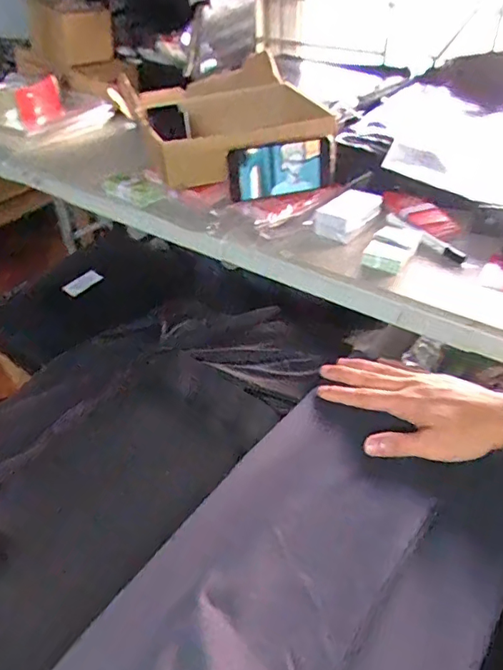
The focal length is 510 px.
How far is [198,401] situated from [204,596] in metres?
0.21

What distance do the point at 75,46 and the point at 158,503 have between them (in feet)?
3.83

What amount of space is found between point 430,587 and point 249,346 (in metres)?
0.31

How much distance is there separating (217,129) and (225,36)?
0.37 meters

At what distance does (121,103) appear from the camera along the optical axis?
3.366ft

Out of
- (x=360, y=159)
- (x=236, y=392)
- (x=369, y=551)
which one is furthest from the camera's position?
(x=360, y=159)

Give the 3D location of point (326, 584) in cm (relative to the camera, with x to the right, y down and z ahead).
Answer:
(5.8, 19.3, 39.5)

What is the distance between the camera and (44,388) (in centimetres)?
54.6

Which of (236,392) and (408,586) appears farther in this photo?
(236,392)

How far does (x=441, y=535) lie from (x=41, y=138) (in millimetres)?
993

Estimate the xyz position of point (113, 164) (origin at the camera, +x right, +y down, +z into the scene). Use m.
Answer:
(-0.309, -0.381, 1.144)

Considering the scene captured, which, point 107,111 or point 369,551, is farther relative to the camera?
point 107,111

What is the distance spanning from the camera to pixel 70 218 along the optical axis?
1.36 meters

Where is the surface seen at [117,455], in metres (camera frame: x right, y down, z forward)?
(-0.128, 0.115, 0.491)

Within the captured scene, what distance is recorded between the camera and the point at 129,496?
1.520 ft

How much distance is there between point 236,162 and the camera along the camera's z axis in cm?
72.8

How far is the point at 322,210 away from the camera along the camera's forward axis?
0.72m

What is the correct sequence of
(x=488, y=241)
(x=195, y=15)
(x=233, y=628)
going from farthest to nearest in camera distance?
(x=195, y=15), (x=488, y=241), (x=233, y=628)

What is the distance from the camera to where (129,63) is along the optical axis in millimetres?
1228

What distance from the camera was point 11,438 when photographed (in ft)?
1.66

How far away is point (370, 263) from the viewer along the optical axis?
0.67 m

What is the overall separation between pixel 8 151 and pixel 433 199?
801 mm

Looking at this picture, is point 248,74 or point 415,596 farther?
point 248,74
